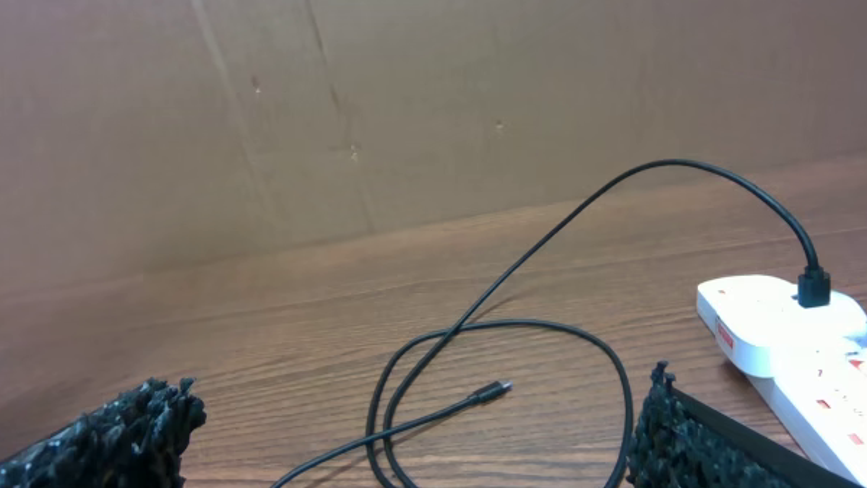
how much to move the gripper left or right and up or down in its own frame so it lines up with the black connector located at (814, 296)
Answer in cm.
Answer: 22.2 cm to the right / 6.9 cm down.
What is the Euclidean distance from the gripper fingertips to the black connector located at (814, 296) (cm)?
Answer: Roughly 27.8 cm.
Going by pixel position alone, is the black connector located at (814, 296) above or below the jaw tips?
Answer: Above.
